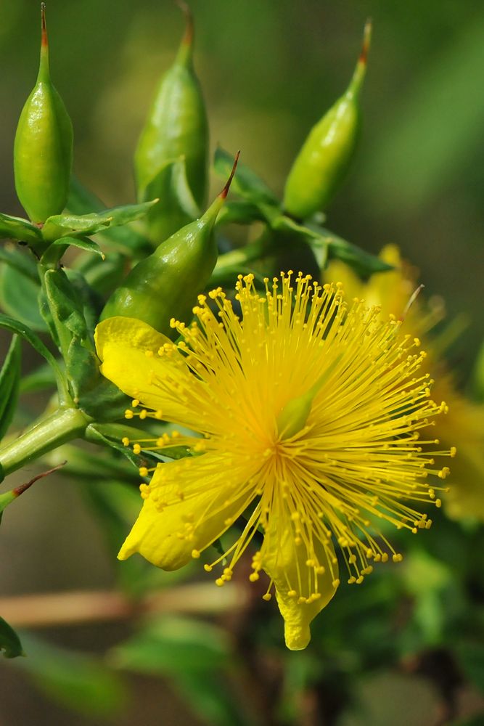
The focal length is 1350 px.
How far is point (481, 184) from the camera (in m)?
0.161
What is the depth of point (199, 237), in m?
0.080
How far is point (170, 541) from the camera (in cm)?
7.8
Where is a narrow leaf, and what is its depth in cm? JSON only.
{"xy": [75, 679], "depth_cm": 12.8}
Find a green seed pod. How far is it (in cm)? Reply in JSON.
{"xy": [326, 149], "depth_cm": 9.2}
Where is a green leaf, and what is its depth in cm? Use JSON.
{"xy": [173, 647], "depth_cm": 11.3}
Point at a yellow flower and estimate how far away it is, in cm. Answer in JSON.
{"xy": [279, 435], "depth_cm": 8.6}
